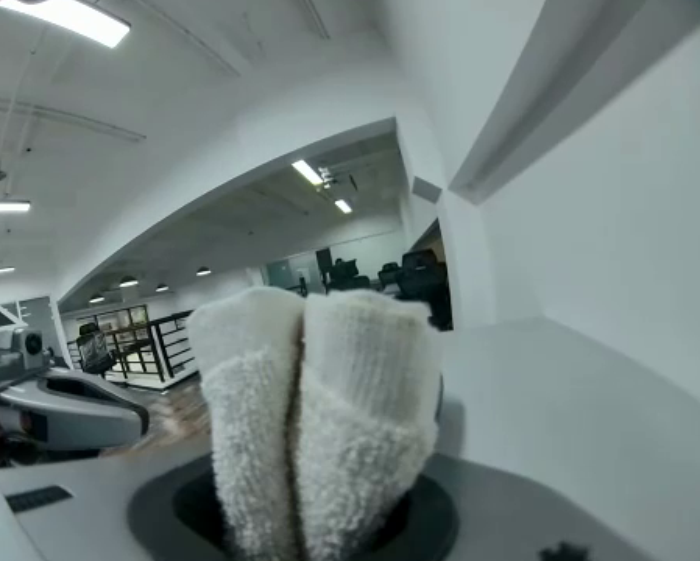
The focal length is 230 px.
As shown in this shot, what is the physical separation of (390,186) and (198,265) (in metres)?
4.913

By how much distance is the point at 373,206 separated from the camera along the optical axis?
224.40 inches

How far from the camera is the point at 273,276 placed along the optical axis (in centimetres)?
559.9

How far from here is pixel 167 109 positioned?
1.985 m

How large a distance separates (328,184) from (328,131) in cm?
268.9

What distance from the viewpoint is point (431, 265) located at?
226.9 centimetres

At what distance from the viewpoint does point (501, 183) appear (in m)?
1.057

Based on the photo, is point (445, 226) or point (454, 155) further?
point (445, 226)

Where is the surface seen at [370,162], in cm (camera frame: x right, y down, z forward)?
(37.7, -194.0, 379.4)

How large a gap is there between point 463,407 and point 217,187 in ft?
8.006

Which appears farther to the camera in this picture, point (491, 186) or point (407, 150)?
point (407, 150)

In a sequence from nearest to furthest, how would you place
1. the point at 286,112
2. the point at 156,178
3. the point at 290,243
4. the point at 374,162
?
the point at 286,112 < the point at 156,178 < the point at 374,162 < the point at 290,243

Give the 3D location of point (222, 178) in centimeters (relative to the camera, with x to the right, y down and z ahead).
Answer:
(-116.1, -101.0, 194.7)

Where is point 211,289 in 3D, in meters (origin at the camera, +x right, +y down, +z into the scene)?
(-3.145, 0.134, 4.741)

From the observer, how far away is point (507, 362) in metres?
0.581

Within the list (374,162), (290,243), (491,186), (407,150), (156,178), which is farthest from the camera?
(290,243)

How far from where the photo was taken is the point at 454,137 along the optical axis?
1.108 metres

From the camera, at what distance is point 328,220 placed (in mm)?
5677

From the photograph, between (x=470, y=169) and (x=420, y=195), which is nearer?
(x=470, y=169)

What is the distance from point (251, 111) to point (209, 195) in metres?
0.915

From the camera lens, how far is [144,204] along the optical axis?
218.7 centimetres

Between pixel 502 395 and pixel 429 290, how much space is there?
193.6 cm

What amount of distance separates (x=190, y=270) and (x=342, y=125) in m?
4.715
